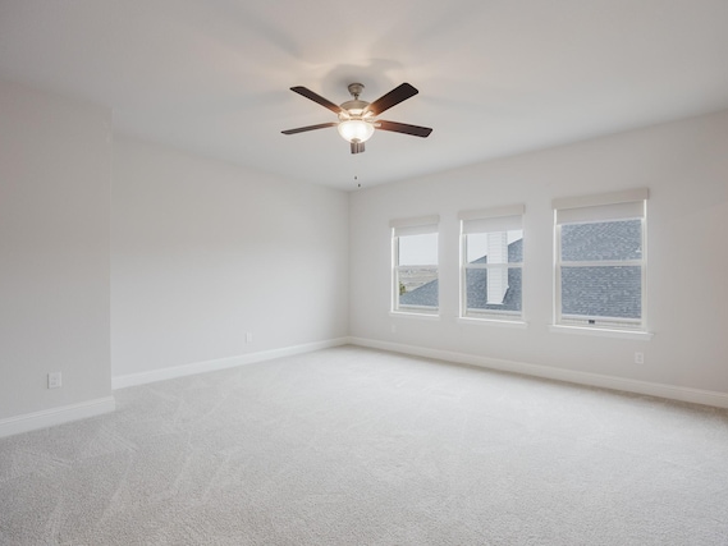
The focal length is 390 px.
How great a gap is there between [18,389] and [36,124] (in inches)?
81.6

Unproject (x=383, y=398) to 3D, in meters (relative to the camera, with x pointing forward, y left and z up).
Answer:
(3.76, -0.19, -1.22)

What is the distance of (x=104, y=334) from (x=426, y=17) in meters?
3.51

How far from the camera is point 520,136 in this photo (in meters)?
4.05

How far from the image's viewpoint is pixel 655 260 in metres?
3.80

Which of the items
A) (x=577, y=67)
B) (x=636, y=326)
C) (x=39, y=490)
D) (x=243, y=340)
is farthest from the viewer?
(x=243, y=340)

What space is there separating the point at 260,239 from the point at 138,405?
2.54 meters

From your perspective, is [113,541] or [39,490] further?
[39,490]

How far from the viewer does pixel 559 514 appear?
1.95 m

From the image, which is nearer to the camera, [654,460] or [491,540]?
[491,540]

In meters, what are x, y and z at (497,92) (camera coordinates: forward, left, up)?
(3.10, -1.07, 1.45)

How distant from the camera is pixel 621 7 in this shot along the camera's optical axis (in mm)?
2111

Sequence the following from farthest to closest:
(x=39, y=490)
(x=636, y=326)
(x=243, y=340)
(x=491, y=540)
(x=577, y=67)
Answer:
(x=243, y=340) > (x=636, y=326) > (x=577, y=67) > (x=39, y=490) > (x=491, y=540)

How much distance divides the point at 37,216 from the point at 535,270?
487cm

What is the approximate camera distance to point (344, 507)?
2.02 metres

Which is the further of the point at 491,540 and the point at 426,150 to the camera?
the point at 426,150

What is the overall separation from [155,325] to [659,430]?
15.9 ft

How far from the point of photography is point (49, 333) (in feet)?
10.3

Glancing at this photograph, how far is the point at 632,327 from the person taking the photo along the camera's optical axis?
3.99 metres

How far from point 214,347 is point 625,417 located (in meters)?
4.38

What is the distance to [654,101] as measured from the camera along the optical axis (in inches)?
128

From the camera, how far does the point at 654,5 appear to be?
2.10m

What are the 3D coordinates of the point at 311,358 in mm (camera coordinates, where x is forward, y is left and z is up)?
(5409, 730, -1194)
